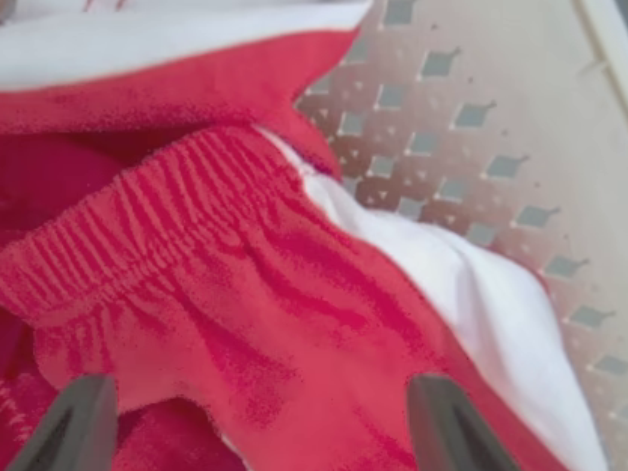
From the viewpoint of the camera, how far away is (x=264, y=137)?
0.434ft

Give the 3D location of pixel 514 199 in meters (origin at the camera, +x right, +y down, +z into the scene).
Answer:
(0.042, -0.007, 0.158)

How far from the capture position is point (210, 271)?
13.2 cm

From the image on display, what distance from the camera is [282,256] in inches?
5.22

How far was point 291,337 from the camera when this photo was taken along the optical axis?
131 mm

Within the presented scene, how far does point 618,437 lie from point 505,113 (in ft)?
0.250

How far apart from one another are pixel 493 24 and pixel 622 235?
0.156 ft

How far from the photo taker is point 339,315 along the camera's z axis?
0.132 m

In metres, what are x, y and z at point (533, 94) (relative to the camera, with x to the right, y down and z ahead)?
(0.042, -0.026, 0.144)

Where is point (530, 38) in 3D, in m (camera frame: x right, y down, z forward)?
(0.039, -0.035, 0.138)

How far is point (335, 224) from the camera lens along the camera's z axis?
0.436ft

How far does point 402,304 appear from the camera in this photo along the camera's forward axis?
0.435 ft

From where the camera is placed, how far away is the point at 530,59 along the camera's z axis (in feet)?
0.460

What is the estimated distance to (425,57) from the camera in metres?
0.153
